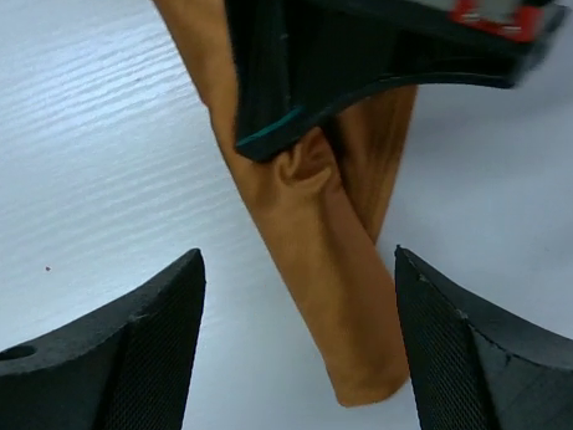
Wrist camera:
Of the point at x=112, y=185 and the point at x=439, y=59, which sits deeper in the scene?
The point at x=112, y=185.

Of the point at x=339, y=322 and the point at x=144, y=305, which sits deeper in the scene?
The point at x=339, y=322.

How far from the camera would you say the point at x=349, y=188 is? Answer in centimeters.
Approx. 22.4 cm.

What depth does the camera see the point at x=3, y=152 at? Answer in centimeters.
Approx. 22.4 cm.

the depth at the point at x=206, y=3? Answer in centimeters.
Approx. 20.1 cm.

Distance from the point at x=112, y=185 to the point at x=3, y=152? Answer in centimeters.
Approx. 5.2 cm.

